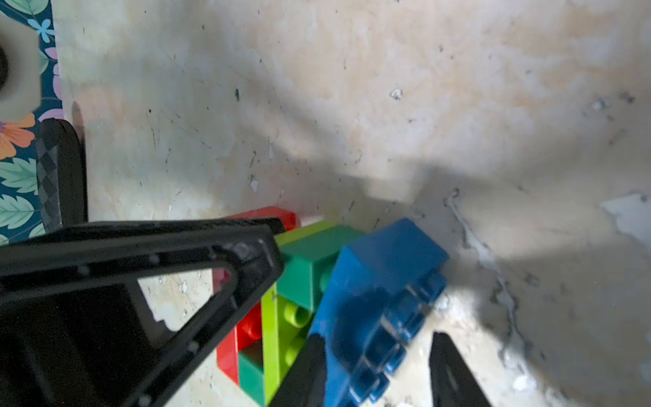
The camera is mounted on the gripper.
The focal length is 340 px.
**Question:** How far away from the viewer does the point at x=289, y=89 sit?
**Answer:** Looks like 0.14 metres.

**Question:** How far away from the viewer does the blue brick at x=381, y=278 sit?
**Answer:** Looks like 0.09 metres.

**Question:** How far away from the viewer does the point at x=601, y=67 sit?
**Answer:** Looks like 0.07 metres.

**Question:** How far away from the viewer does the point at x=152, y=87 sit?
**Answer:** Looks like 0.26 metres.

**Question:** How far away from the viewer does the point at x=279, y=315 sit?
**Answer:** Looks like 0.13 metres.

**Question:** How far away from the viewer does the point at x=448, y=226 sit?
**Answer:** Looks like 0.10 metres.

